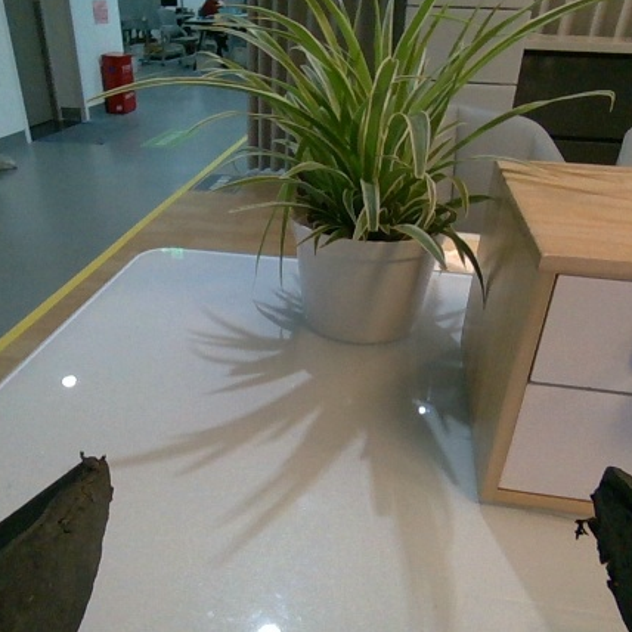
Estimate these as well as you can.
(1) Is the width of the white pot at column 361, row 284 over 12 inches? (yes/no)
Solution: no
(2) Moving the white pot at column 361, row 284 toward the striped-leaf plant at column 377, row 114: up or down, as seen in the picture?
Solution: up
